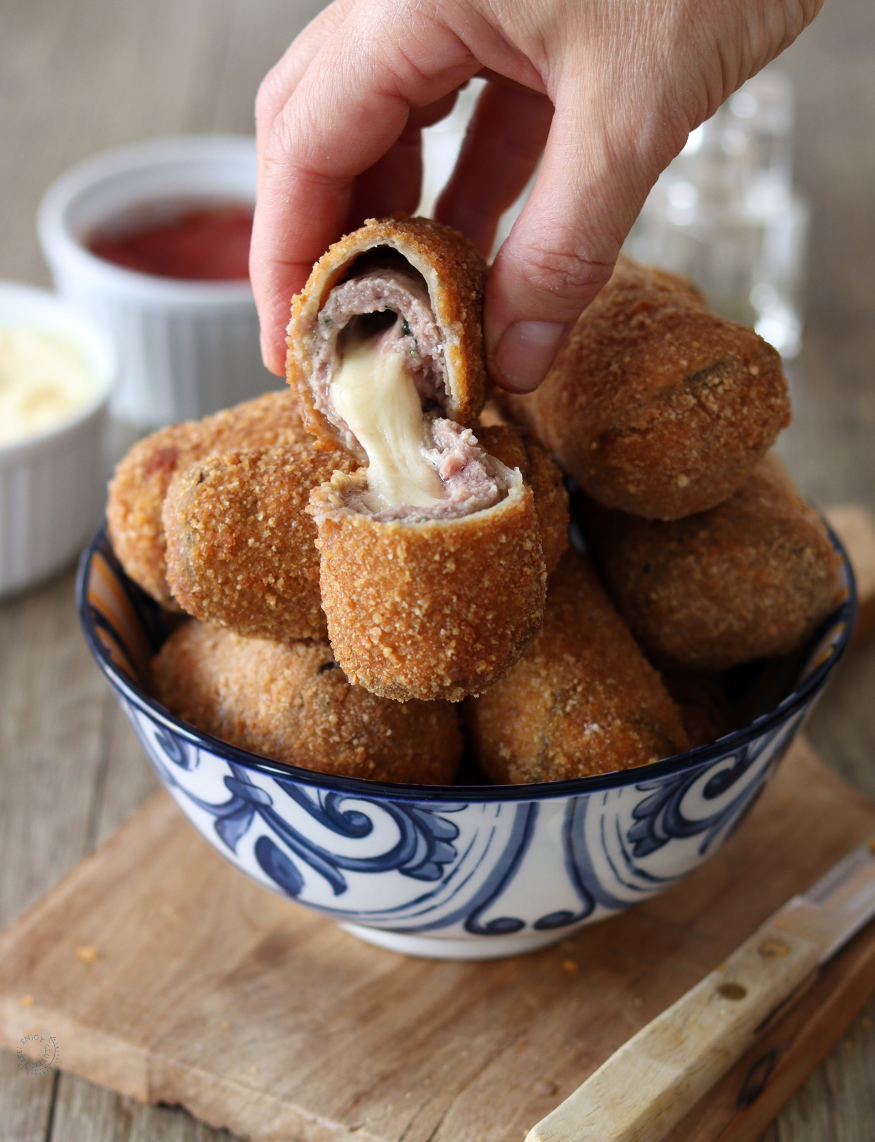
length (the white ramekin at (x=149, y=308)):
10 centimetres
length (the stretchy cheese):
3 centimetres
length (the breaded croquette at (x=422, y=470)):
9 centimetres
